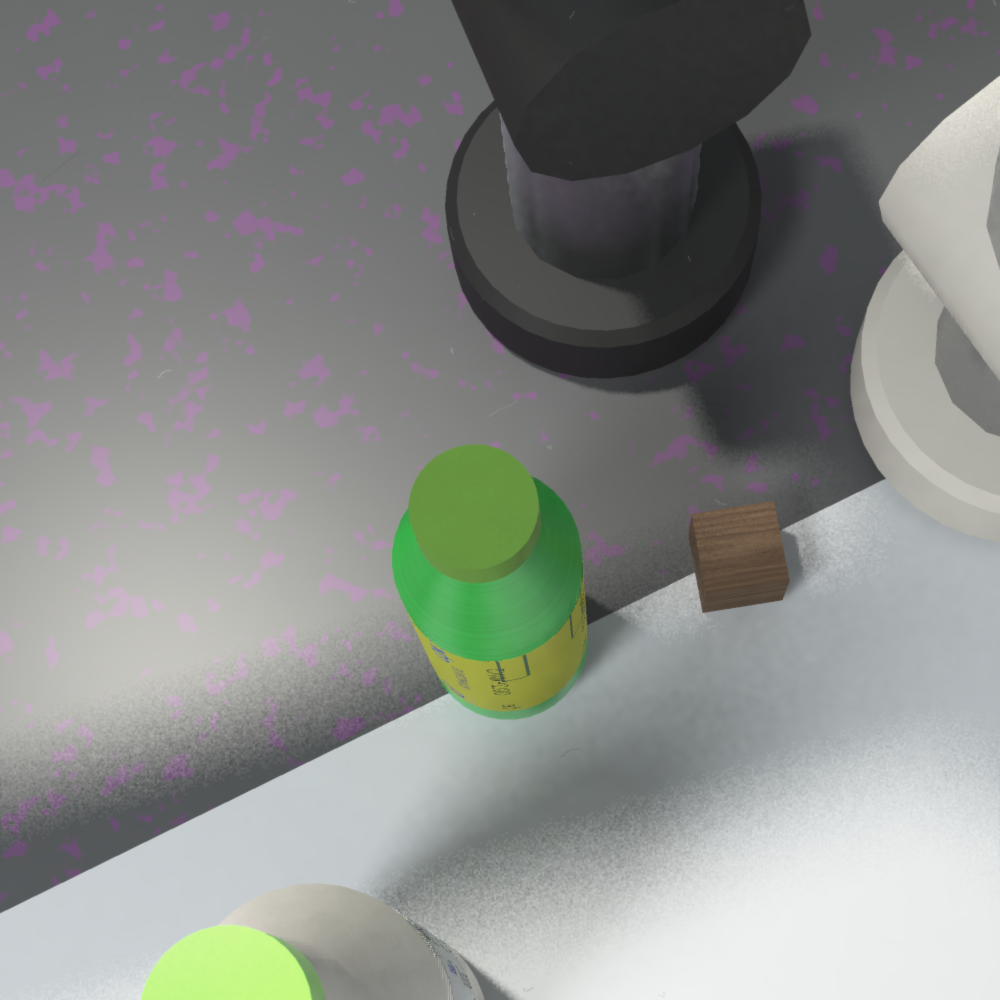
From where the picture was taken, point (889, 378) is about 22 in away.
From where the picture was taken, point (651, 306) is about 22 in away.
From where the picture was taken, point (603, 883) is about 22 in away.
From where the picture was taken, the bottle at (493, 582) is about 17 in away.
